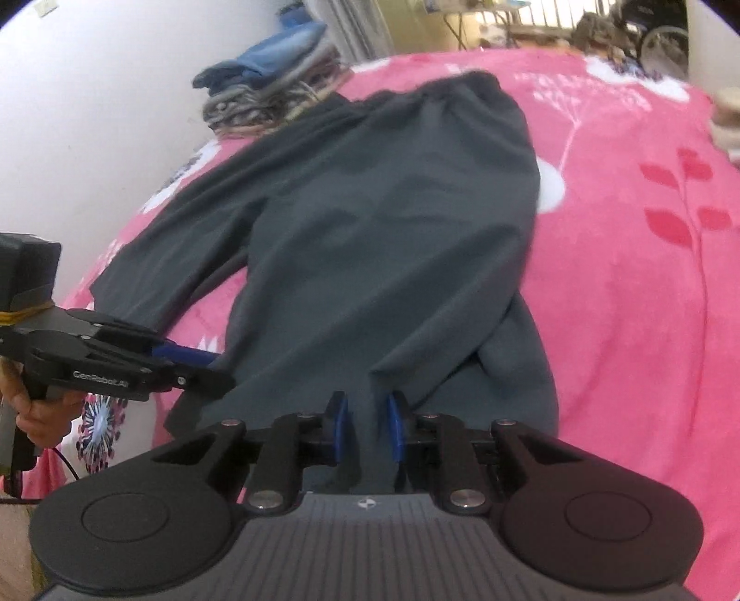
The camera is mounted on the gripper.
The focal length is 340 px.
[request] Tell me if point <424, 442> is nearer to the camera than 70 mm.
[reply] No
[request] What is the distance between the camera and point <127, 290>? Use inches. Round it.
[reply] 14 in
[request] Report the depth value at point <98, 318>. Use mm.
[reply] 218 mm
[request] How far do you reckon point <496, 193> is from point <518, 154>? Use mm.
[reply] 60 mm
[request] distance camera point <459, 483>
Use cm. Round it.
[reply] 6 cm
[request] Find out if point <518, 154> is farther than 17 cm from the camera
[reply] Yes
